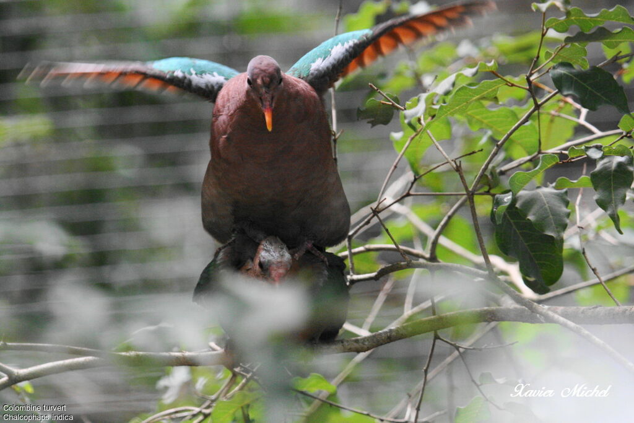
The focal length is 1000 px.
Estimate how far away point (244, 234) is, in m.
0.701
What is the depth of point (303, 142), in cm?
65.8
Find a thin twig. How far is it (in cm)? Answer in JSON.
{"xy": [583, 246], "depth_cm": 59.9}
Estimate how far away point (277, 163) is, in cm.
65.8
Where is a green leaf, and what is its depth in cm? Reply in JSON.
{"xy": [527, 244], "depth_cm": 59.0}
